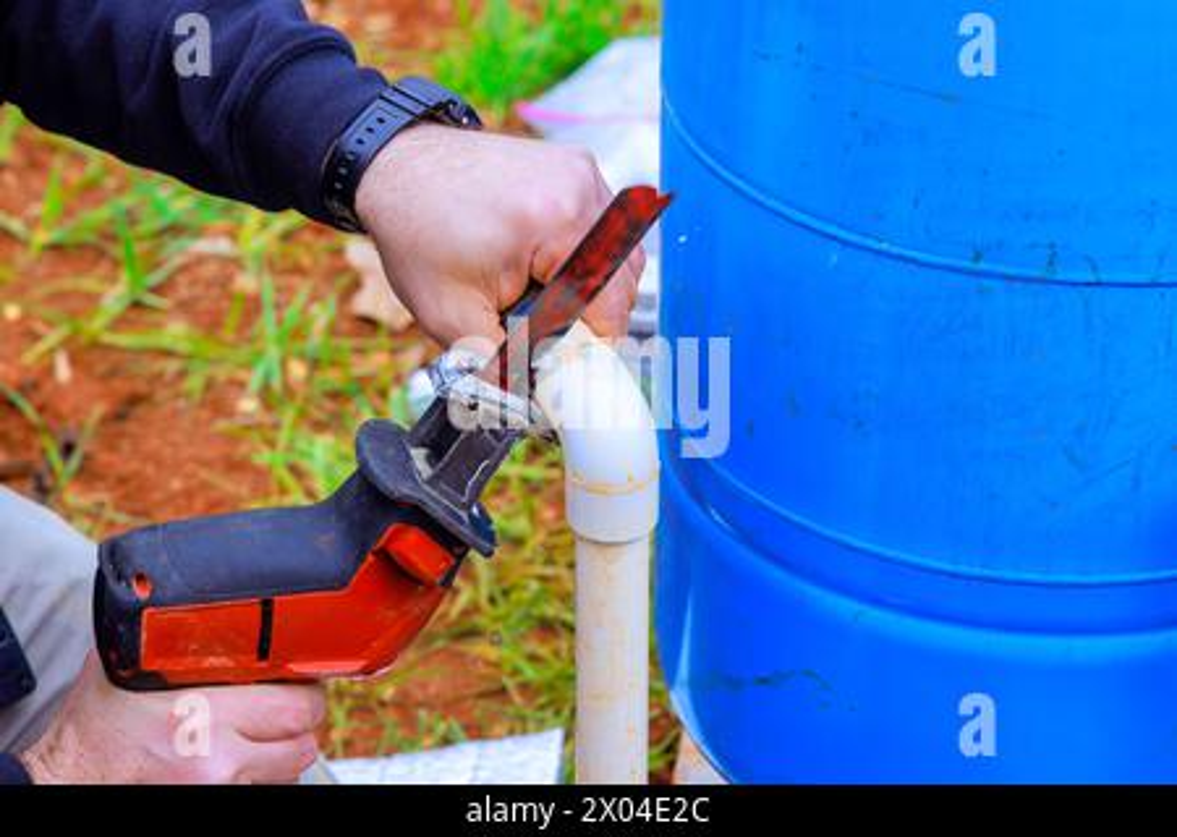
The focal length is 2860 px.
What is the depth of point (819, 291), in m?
1.233
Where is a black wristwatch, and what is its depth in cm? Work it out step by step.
Location: (380, 134)
Endpoints: (323, 197), (443, 87)
Size in the image = √((443 − 323)² + (197 − 87)²) = 163 px
True size ≈ 7.1 cm
Distance = focal length × true size ÷ size in the image = 2860 × 7.1 ÷ 163 = 124.6 cm
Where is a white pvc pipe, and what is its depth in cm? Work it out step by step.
Location: (605, 545)
Endpoints: (579, 325), (621, 780)
Size in the image = √((621 − 579)² + (780 − 325)²) = 457 px
True size ≈ 18.6 cm
Distance = focal length × true size ÷ size in the image = 2860 × 18.6 ÷ 457 = 116.4 cm
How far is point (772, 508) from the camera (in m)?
1.311
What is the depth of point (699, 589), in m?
1.394
